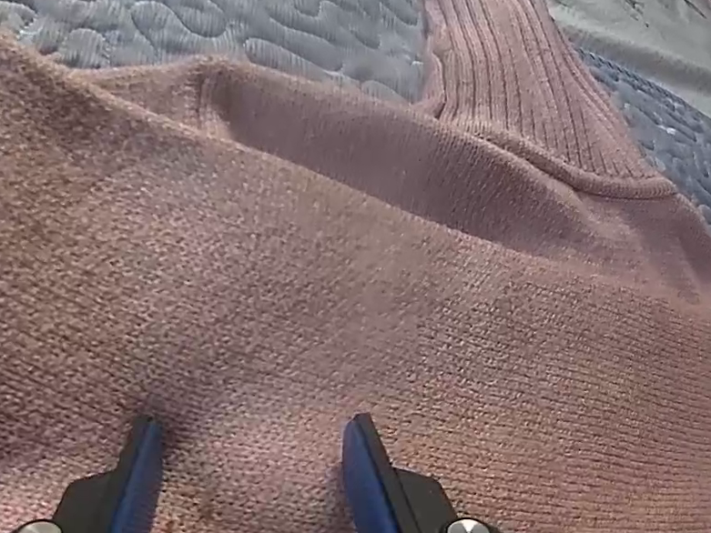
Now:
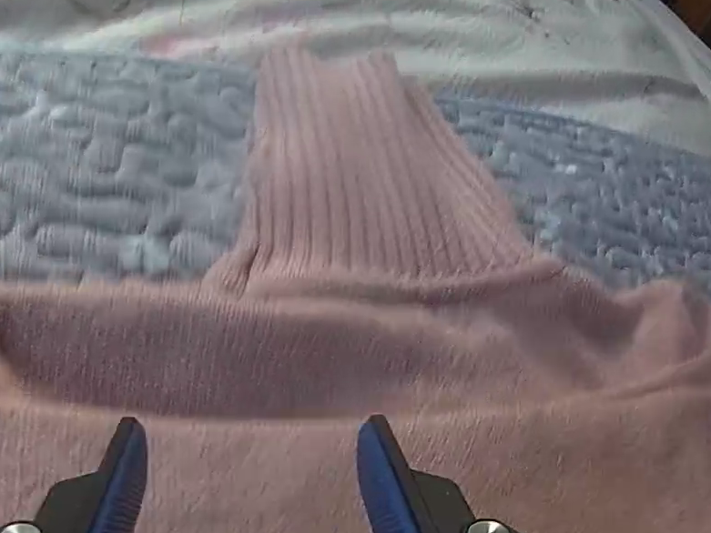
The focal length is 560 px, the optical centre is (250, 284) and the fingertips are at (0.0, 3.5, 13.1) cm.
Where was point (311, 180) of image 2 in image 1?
[489, 63]
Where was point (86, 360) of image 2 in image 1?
[309, 145]
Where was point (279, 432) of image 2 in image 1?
[480, 243]
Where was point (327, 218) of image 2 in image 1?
[503, 95]
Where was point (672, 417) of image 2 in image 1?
out of view
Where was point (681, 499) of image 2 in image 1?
out of view
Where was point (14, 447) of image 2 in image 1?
[256, 189]
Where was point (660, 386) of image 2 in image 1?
out of view
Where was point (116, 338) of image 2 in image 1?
[339, 133]
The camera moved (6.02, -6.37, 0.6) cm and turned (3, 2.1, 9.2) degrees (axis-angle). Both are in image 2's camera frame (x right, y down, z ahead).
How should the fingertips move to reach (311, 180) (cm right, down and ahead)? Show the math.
Match in image 1: (489, 63)
Lens distortion: too large to triangulate
Depth by eye ≈ 23.5 cm
Right of the camera = (x − centre x) × depth ÷ focal length = (311 − 250) × 23.5 ÷ 560 = 2.6 cm
Down from the camera = (y − centre y) × depth ÷ focal length = (180 − 284) × 23.5 ÷ 560 = -4.4 cm
Offset = (right, down, depth) − fingertips = (2.6, -4.4, 23.5) − (0.0, 3.5, 13.1) = (2.6, -7.9, 10.4) cm
Is that point where the fingertips would close? no
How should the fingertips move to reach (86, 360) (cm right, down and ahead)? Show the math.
Match in image 1: (309, 145)
Lens distortion: small
With the camera's turn undone = (309, 145) rotated by (-3, -2.1, -9.2) degrees = (268, 170)
Disparity in y = 170 − 360 = -190 px
Pixels from centre = 170 − 284 = -114 px
Depth = (focal length × move down − pixels from centre × move ahead) ÷ disparity = (560 × (-6.37) − (-114) × 0.6) ÷ (-190) = (-3567.2 − (-68.4)) ÷ (-190) = -3498.8 ÷ (-190) = 18.4 cm
Right of the camera ≈ -5.6 cm
Down from the camera ≈ 2.6 cm
Offset = (right, down, depth) − fingertips = (-5.6, 2.6, 18.4) − (0.0, 3.5, 13.1) = (-5.6, -0.9, 5.3) cm
Is that point where the fingertips would close? no
